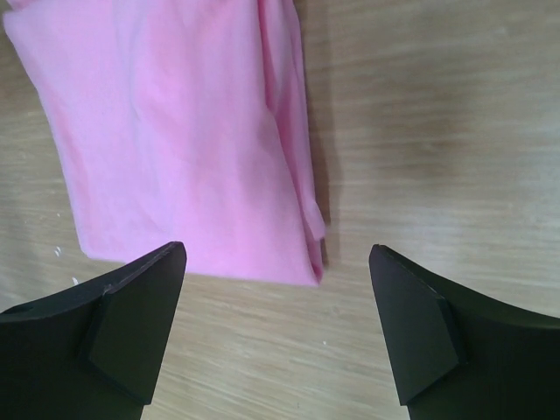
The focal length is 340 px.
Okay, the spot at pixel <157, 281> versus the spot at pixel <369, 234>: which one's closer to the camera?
The spot at pixel <157, 281>

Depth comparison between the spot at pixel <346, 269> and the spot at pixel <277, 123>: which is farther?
The spot at pixel <346, 269>

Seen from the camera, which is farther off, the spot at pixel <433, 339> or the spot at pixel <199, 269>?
The spot at pixel <199, 269>

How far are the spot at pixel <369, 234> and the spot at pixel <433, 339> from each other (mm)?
125 mm

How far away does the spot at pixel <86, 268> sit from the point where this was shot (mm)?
386 mm

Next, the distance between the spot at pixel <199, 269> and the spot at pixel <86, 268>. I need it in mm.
219 mm

